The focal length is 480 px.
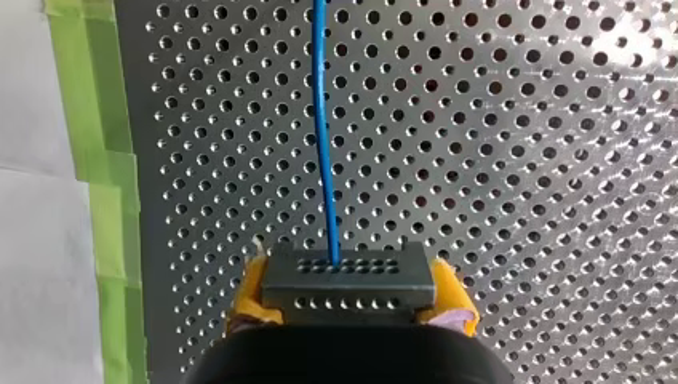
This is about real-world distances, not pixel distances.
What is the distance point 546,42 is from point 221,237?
0.864 feet

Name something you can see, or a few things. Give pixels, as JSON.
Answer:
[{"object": "blue cable", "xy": [322, 120]}]

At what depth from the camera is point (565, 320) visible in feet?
1.179

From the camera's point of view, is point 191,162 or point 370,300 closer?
point 370,300

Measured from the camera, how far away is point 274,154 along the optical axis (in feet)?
1.132

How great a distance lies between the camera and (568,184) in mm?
325

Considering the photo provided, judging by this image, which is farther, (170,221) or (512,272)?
(170,221)

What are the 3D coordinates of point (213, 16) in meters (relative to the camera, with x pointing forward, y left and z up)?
(0.318, 0.084, 0.124)

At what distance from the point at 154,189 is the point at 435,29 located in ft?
0.765

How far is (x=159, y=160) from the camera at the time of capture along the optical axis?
0.359 metres

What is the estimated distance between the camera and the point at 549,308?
0.358 meters

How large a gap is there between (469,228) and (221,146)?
18.8 cm

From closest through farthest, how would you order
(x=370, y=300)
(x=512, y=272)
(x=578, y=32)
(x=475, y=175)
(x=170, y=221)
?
(x=370, y=300) → (x=578, y=32) → (x=475, y=175) → (x=512, y=272) → (x=170, y=221)

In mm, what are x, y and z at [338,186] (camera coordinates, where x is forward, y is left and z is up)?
(347, 2, 14)

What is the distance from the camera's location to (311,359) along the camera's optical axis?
0.076 metres

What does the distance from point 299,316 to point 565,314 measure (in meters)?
0.303

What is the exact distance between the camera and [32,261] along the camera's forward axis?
41.2 centimetres

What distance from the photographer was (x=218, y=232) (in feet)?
1.223
